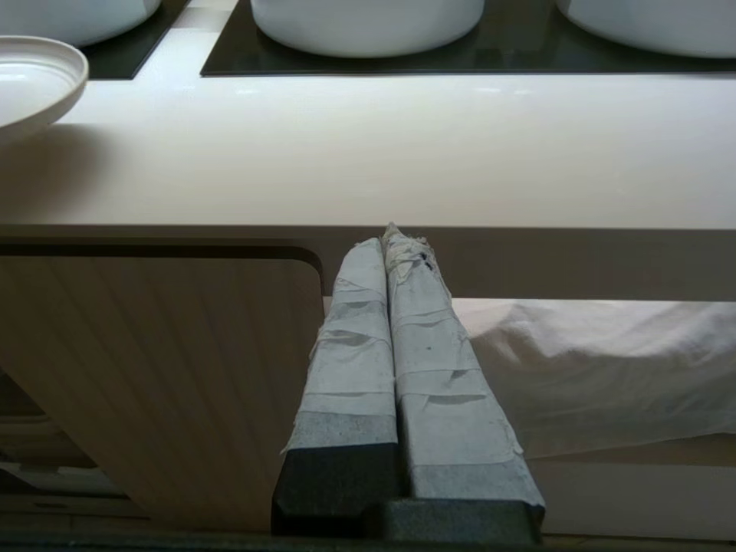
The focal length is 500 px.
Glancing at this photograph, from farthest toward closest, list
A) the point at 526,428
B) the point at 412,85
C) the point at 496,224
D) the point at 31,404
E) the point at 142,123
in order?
the point at 31,404 > the point at 526,428 > the point at 412,85 > the point at 142,123 > the point at 496,224

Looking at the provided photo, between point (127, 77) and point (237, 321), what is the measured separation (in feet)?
1.092

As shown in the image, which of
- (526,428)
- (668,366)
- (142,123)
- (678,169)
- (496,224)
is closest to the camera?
(496,224)

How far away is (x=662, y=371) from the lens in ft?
2.229

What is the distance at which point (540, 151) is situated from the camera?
0.451 meters

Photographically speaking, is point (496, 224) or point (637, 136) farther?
point (637, 136)

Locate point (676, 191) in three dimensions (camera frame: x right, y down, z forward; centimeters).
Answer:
(25.1, -6.9, 41.1)

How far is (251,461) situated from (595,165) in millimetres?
622

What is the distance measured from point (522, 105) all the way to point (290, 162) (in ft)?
0.813

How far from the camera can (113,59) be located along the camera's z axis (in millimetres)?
602

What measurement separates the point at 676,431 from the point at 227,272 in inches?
28.71

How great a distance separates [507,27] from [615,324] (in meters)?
0.421

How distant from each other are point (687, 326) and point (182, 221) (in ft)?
2.151

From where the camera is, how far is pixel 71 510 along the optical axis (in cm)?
100.1

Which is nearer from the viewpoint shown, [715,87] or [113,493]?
[715,87]

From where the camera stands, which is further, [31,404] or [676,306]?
[31,404]

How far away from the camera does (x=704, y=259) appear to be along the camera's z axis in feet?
1.319

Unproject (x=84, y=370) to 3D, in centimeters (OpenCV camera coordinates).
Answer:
(-33.6, 11.2, 55.8)

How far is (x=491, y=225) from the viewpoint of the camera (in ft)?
1.244

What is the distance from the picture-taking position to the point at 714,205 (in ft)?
1.307

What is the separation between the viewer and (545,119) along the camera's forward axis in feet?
1.604

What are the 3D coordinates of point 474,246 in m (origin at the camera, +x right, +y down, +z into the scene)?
(0.083, -0.023, 0.392)

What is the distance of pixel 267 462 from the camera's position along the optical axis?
2.456ft
